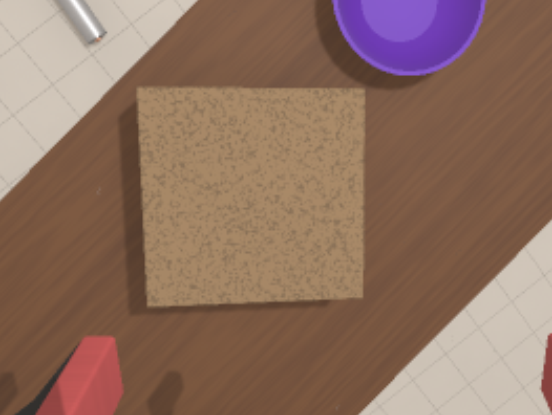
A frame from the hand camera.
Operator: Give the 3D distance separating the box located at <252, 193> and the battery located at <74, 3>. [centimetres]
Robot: 16.9
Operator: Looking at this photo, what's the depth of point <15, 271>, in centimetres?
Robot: 50.0
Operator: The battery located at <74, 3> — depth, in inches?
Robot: 18.6
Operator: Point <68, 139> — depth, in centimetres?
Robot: 49.3
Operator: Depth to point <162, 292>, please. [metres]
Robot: 0.444
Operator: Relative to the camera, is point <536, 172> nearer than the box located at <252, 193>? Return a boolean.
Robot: False
